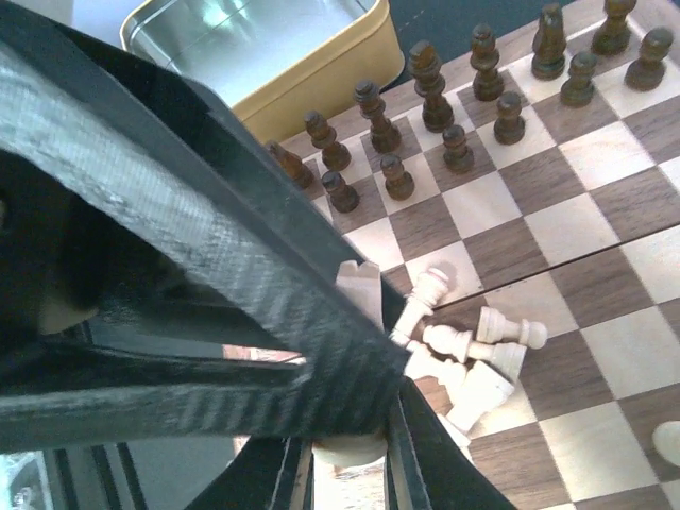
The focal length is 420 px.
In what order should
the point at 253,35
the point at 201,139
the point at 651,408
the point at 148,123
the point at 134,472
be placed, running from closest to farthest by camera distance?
the point at 148,123 → the point at 201,139 → the point at 651,408 → the point at 134,472 → the point at 253,35

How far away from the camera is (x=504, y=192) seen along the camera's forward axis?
0.685 ft

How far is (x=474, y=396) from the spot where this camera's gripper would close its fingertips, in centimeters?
9.5

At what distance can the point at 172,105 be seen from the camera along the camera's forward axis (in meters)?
0.09

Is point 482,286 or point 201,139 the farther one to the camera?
point 482,286

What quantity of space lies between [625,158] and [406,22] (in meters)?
0.19

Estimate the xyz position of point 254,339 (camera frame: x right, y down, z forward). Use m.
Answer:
(-0.019, 0.019, 0.097)

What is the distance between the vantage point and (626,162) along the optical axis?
192 mm

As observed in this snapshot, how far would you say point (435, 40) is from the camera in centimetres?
29.4

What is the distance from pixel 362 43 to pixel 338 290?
0.24 m

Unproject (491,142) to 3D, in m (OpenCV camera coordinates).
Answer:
(0.083, -0.061, 0.221)

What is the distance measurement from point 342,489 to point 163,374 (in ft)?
0.50

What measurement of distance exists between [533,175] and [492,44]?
0.221 ft

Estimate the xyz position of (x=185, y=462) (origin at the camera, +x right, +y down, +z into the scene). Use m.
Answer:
(-0.090, 0.123, 0.246)

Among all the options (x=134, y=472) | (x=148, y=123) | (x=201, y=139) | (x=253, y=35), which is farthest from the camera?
(x=253, y=35)

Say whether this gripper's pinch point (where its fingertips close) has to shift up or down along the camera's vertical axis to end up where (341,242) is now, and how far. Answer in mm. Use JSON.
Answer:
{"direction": "up", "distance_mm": 36}

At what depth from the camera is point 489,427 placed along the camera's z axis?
17.4 centimetres

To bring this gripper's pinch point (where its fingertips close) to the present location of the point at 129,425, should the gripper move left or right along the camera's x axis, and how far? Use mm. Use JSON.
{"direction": "left", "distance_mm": 34}

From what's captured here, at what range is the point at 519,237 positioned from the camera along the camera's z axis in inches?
7.78

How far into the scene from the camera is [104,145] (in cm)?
5.0

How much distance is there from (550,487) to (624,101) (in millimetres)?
182

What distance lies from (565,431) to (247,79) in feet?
1.13

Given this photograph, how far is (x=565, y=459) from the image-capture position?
161 millimetres

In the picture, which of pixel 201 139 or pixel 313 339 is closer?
pixel 313 339

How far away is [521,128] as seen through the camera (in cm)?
21.1

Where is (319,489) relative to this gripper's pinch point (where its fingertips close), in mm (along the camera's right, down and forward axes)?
(-10, 74, 94)
